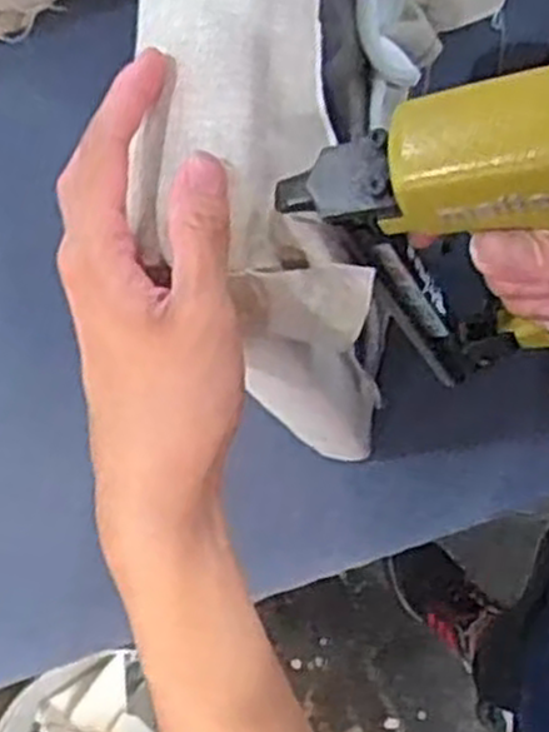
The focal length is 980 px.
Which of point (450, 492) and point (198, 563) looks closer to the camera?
point (198, 563)

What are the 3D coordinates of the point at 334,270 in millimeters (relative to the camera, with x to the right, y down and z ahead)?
(24, -37, 378)

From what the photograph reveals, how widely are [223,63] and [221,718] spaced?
239 millimetres

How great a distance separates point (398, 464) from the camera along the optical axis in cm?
77.4

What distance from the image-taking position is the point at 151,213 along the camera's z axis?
37.2cm

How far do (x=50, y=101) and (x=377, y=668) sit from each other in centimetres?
96.6

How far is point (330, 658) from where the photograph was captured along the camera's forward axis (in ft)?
4.835

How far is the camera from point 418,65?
2.673 feet

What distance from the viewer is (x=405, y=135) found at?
0.350m

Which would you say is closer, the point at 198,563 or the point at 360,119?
the point at 198,563

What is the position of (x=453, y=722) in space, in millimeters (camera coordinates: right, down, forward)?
(266, 528, 1430)

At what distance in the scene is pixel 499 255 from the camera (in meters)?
0.349

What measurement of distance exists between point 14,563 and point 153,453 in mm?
497

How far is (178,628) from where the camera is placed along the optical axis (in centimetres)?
33.1

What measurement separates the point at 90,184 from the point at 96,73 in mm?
523

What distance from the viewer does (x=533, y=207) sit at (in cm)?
32.9

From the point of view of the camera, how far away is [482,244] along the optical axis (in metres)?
0.347

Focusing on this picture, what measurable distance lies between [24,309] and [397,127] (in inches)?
21.87

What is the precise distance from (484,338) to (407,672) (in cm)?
109.7

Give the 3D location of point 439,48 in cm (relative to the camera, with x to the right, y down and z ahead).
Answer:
(14.1, -26.9, 82.3)
